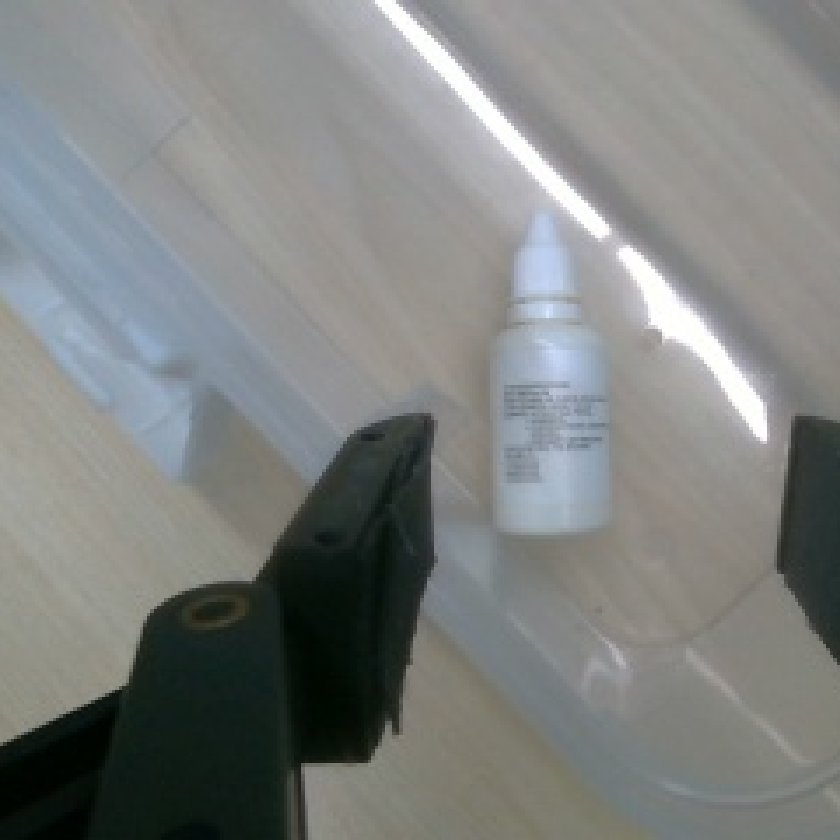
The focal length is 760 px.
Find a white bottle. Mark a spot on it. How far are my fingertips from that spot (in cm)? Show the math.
Where the fingertips would meet: at (597, 464), depth ≈ 11.2 cm
White bottle: at (551, 411), depth ≈ 18.8 cm
Forward = object depth - fingertip depth = 18.8 - 11.2 = 7.6 cm
Right of the fingertips ≈ -0.5 cm
Down from the fingertips ≈ -0.9 cm
Straight-line distance = sqrt(forward^2 + right^2 + down^2) = sqrt(7.6^2 + (-0.5)^2 + (-0.9)^2) = 7.7 cm
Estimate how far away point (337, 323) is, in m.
0.222
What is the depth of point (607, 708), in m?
0.219
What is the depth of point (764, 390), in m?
0.222
